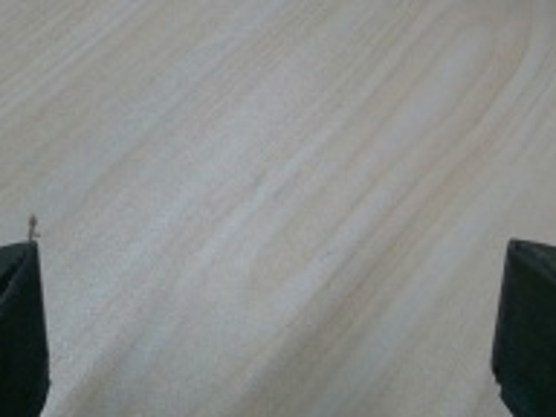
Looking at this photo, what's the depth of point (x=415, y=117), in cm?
16.3 cm
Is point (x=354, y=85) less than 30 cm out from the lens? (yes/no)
yes
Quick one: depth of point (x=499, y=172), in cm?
15.8 cm
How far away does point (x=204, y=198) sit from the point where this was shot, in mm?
143 mm
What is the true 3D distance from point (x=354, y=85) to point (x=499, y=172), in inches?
1.6 in
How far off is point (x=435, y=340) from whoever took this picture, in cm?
13.5 cm
